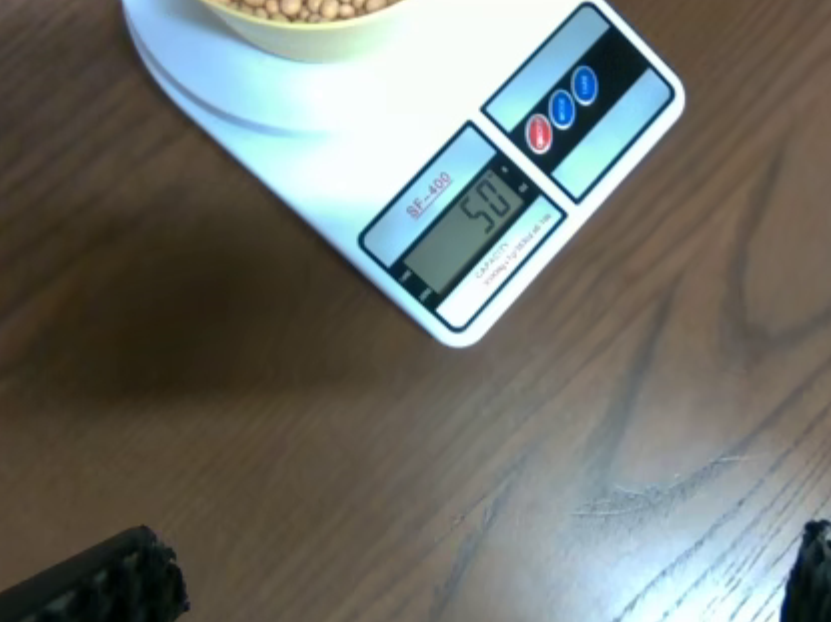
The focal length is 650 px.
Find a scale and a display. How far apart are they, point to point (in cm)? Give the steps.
Scale: pixel (445, 147), depth ≈ 26.0 cm
Display: pixel (475, 219), depth ≈ 26.2 cm
Offset in the image plane ≈ 3.1 cm
Depth offset = 26.2 − 26.0 = 0.2 cm
Total distance = √(offset in the image plane² + depth offset²) = √(3.1² + 0.2²) = 3.1 cm
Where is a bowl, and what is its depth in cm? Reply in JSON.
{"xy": [337, 39], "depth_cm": 21.1}
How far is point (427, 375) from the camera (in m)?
0.27
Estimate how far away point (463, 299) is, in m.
0.26
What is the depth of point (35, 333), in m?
0.26
